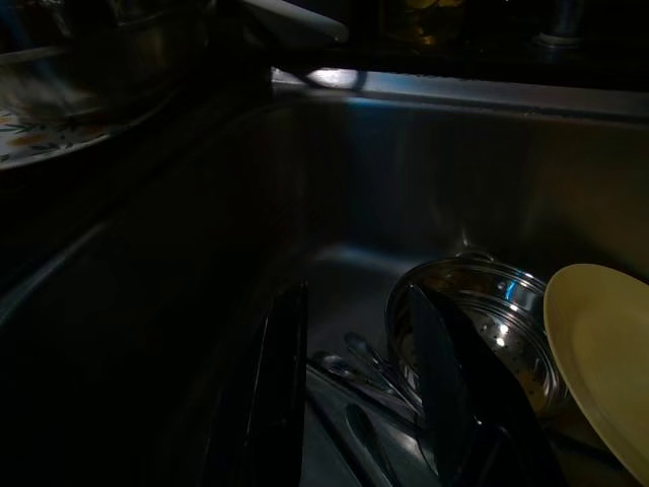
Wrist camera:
I'd like the distance from the camera to pixel (258, 298). Answer in a sentence.
Relative to the camera, pixel (258, 298) sits at a depth of 402 millimetres.
Please verify whether the lens is less than 200 millimetres from the steel strainer pot at (486, 316).
No.
how far away is pixel (80, 145) from the camera in this shot
Answer in a sentence.
From the viewpoint of this photo, pixel (80, 145) is 212 millimetres away.
From the camera, how far is pixel (282, 71)? Answer in a sentence.
Judging by eye, pixel (282, 71) is 390 millimetres from the camera.
farther from camera: pixel (185, 448) than pixel (367, 320)?
No.
I need to know if pixel (371, 135) is closer than 200 millimetres to the camera.
No.
